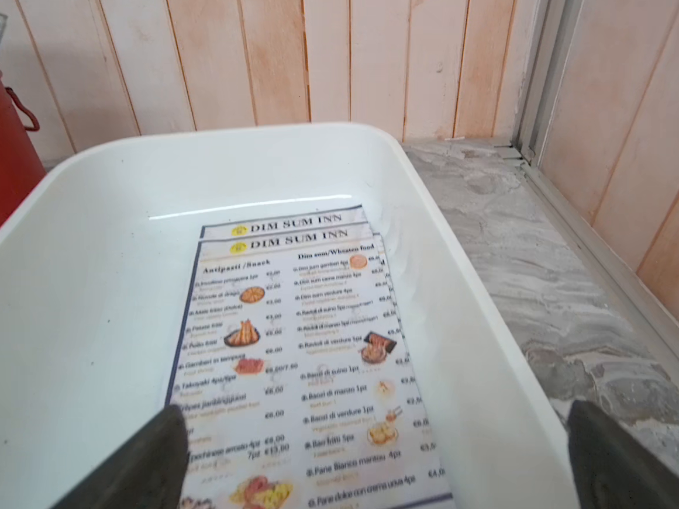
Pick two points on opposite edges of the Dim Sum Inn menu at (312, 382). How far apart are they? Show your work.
Physical span ≈ 14.2 cm
Edges: (169, 384), (415, 381)
Span in pixels = √((415 - 169)² + (384 - 381)²) = 246 px
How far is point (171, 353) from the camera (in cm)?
24.4
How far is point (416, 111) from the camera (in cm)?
48.5
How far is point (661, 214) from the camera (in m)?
0.333
